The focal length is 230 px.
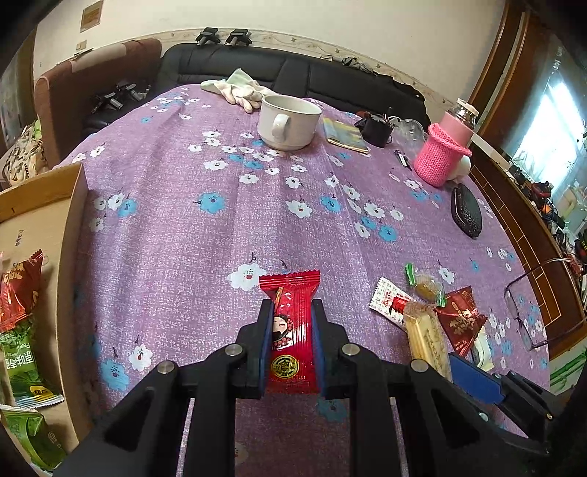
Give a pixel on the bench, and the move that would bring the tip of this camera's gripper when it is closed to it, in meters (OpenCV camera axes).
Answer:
(206, 234), offset (-0.071, -0.045, 0.047)

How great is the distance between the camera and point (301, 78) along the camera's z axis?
1.037m

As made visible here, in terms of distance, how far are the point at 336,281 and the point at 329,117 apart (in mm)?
402

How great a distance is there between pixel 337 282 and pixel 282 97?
28.3 centimetres

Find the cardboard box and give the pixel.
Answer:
(40, 205)

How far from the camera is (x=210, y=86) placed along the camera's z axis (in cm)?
39.8

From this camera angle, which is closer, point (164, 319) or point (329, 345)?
point (329, 345)

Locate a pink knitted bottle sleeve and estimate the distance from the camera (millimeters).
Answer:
(442, 155), 324 millimeters

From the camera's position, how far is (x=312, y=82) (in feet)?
3.475

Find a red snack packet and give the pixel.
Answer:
(291, 326)

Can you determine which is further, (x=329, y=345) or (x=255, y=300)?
(x=255, y=300)

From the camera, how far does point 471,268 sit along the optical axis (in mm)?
244

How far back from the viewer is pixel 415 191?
1.069 ft

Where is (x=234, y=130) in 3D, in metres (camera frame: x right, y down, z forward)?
(-0.089, -0.181, 0.308)

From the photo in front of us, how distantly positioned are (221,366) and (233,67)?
4.768 feet

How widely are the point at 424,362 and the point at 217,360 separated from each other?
7.6 cm

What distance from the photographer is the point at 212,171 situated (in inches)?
8.99

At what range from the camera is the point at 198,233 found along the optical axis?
177 millimetres

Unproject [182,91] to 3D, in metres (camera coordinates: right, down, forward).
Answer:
(-0.249, -0.355, 0.381)

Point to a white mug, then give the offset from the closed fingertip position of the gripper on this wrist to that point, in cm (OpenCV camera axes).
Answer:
(288,123), offset (-0.5, -19.0, 12.4)

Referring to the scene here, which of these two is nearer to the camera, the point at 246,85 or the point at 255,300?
the point at 255,300

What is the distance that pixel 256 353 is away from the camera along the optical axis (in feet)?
0.258

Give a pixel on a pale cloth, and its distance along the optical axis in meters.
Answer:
[238, 88], 0.375 meters
